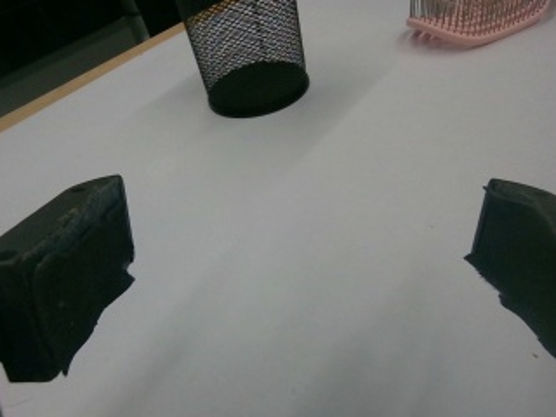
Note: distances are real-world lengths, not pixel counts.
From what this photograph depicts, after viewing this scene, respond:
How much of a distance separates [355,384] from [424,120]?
172 mm

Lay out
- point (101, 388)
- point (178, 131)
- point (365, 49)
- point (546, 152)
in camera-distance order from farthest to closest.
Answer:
point (365, 49)
point (178, 131)
point (546, 152)
point (101, 388)

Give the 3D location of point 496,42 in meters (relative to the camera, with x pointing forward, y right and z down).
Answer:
(0.297, 0.173, -0.131)

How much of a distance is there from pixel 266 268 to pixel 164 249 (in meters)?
0.059

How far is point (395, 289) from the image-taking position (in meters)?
0.156

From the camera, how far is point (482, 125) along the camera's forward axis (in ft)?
0.738

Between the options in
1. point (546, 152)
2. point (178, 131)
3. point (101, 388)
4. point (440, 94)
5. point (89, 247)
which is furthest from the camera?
point (178, 131)

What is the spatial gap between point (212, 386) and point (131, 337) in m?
0.046

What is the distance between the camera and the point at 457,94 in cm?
25.3

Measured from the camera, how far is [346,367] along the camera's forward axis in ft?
0.448

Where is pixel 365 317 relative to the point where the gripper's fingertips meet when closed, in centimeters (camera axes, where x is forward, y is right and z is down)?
(3.8, 2.5, 4.1)

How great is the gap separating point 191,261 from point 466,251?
128mm

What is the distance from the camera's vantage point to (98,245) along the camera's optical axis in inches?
3.22

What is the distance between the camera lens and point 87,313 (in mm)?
78

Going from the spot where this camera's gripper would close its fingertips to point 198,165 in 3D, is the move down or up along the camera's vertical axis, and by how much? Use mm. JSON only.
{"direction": "up", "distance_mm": 30}

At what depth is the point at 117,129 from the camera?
12.27 inches

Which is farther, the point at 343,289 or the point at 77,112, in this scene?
the point at 77,112

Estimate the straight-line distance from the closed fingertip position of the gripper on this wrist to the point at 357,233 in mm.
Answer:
77

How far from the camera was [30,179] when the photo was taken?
0.915 ft

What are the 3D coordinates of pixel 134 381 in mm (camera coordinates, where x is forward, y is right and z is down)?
(147, -56, 68)

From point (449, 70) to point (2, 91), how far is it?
169.4 cm

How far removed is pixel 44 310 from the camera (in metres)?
0.066

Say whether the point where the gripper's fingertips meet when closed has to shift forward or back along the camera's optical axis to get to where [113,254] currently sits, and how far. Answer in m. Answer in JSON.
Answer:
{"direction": "back", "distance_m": 0.024}

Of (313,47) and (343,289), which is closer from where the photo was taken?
(343,289)

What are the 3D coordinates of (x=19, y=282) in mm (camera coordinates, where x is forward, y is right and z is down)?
(62, -43, 12)

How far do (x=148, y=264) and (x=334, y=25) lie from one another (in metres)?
0.319
